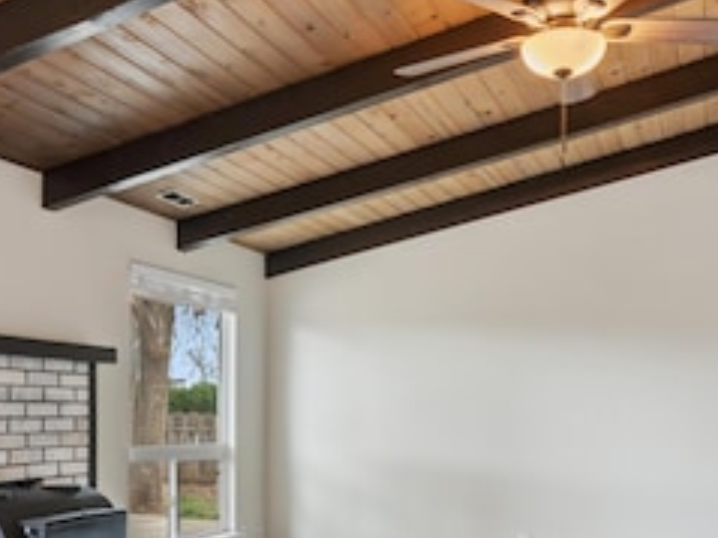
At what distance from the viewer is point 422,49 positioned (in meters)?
3.81

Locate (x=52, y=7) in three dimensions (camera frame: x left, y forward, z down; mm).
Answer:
(1006, 3038, -833)

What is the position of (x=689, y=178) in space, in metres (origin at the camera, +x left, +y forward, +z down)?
(-2.15, 5.59, -0.55)

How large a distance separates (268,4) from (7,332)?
6.77 feet

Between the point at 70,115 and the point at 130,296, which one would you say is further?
the point at 130,296

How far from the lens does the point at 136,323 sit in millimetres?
5377

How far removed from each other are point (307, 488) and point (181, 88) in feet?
11.3

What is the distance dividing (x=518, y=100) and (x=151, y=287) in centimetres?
248

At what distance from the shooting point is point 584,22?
2958 millimetres

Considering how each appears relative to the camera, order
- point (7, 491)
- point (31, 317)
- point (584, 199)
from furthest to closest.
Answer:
point (584, 199)
point (31, 317)
point (7, 491)

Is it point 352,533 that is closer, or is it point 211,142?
point 211,142

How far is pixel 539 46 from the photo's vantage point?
3032 millimetres

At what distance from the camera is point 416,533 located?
5943 millimetres

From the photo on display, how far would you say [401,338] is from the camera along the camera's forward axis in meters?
6.23

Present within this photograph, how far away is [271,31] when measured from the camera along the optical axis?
3618 mm

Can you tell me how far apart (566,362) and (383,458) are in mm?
1514

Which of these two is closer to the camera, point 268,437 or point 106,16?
point 106,16

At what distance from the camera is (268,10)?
11.4 ft

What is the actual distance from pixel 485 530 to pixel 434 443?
2.37 ft

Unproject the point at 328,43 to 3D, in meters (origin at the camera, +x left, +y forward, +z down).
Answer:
(0.12, 3.77, -0.91)

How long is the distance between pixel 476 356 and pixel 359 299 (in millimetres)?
1011

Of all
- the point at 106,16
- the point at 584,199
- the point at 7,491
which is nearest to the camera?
the point at 106,16

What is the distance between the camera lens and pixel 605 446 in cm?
548
